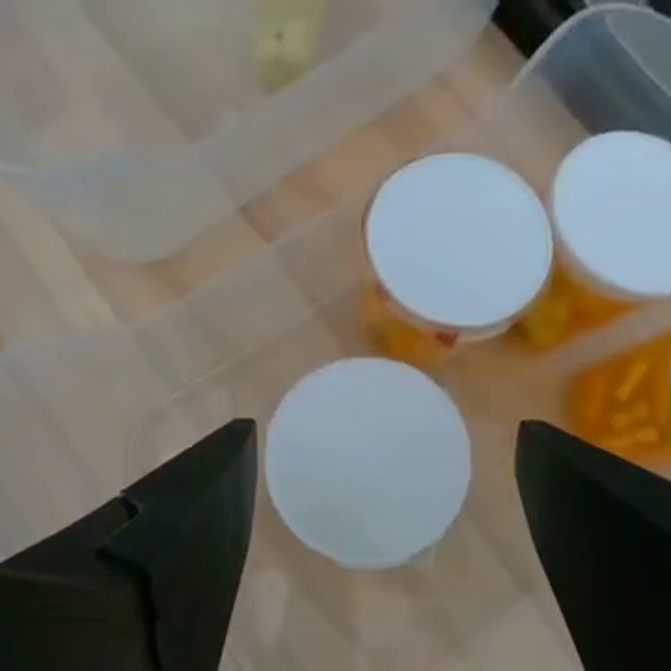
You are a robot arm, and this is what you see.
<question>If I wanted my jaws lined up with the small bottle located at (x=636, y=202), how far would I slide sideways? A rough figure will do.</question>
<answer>0.06 metres right</answer>
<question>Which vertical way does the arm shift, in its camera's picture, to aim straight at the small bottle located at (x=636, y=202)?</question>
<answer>up</answer>
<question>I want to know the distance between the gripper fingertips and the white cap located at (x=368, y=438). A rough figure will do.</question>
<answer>0.02 metres</answer>
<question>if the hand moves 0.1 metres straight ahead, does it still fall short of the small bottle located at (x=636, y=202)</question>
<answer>nope</answer>
